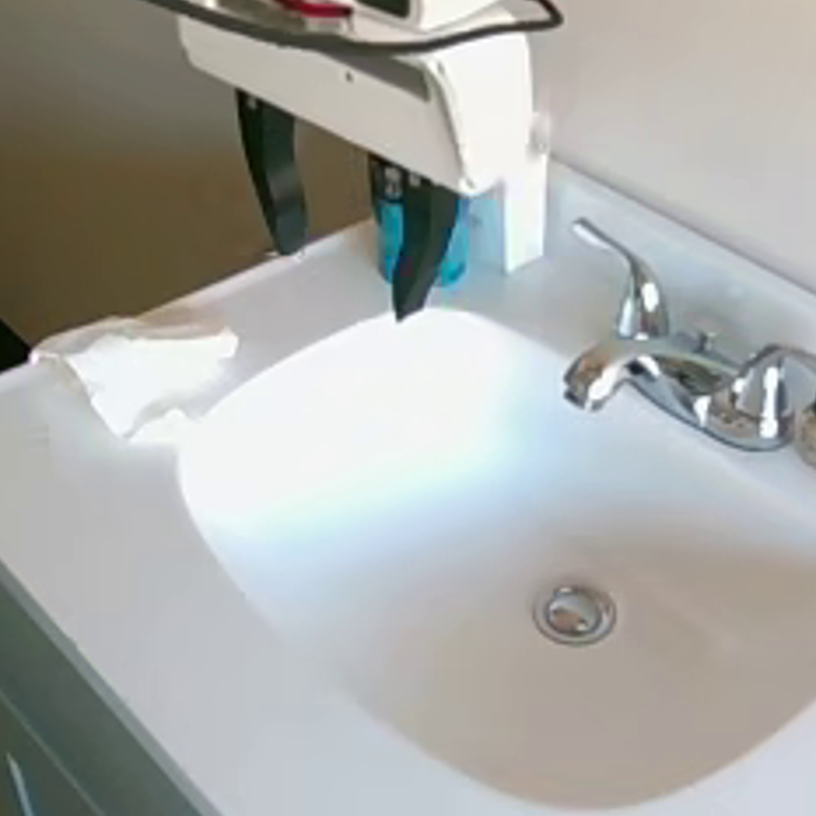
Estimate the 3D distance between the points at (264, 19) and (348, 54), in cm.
5.5
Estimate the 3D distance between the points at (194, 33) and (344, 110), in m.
0.103
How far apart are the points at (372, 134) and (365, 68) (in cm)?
3.1
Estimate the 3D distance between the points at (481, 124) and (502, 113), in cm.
1.3
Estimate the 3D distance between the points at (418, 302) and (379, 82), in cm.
12.4
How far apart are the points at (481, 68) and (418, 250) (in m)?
0.114
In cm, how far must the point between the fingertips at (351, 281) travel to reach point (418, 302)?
5.1
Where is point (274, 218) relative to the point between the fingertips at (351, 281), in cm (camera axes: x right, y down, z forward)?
-4.0, -3.3, 0.1
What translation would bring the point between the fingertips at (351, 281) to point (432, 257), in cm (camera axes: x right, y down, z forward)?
4.5, -1.1, -4.7
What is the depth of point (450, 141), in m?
0.589
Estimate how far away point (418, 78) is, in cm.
58.9
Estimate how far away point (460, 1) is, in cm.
54.9
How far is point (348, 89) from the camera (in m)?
0.617
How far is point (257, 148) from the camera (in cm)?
69.4
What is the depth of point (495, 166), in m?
0.592
